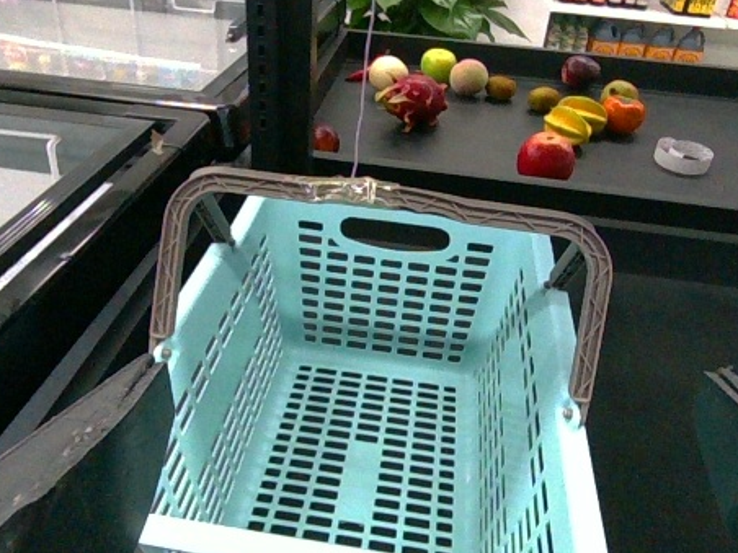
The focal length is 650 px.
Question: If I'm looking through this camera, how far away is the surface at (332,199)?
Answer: roughly 41.4 centimetres

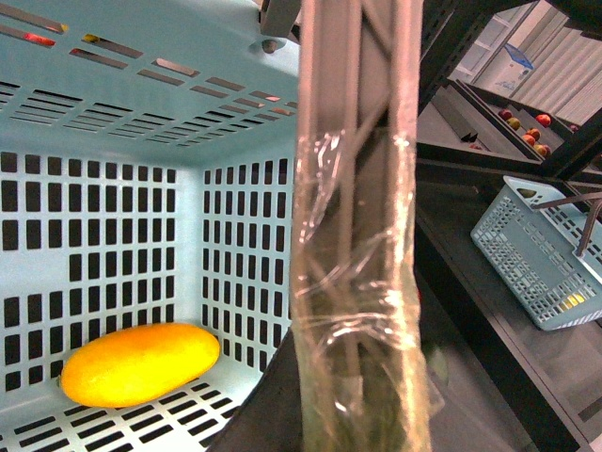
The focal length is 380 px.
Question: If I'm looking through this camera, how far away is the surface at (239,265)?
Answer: roughly 34.2 centimetres

